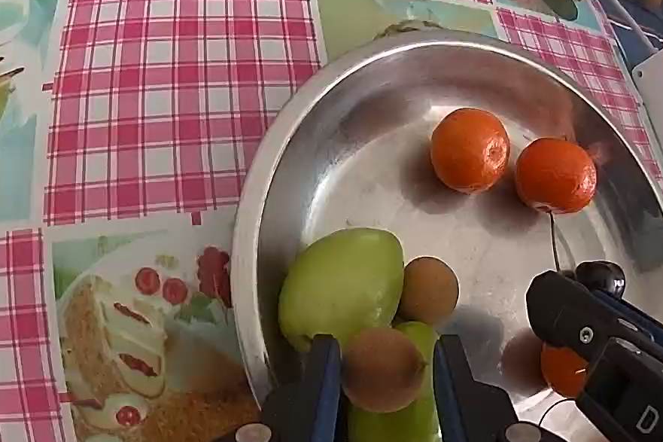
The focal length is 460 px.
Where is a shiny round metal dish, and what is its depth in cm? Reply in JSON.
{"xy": [345, 156], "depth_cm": 19.2}
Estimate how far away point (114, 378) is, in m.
0.14
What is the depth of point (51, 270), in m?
0.14
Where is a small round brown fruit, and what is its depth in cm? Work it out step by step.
Position in the image: (382, 364)
Edges: (383, 327), (383, 412)
Size in pixels = 412 - 327 = 85 px
True size ≈ 2.4 cm
Distance = focal length * true size / size in pixels = 460 * 2.4 / 85 = 13.0 cm
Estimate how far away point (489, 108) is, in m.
0.23
